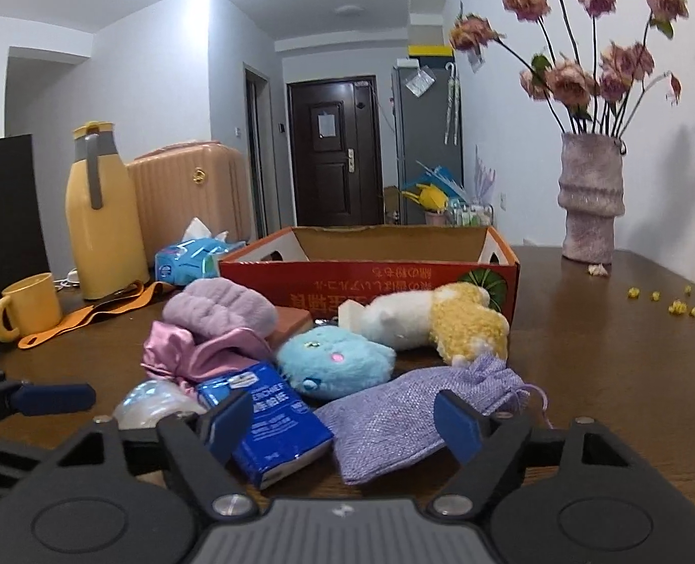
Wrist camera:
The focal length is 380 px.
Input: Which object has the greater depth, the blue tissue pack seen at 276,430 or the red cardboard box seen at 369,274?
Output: The red cardboard box.
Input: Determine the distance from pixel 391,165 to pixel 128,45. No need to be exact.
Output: 3.4m.
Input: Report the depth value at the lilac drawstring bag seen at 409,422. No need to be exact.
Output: 0.2m.
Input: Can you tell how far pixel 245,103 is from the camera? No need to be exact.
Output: 3.3m.
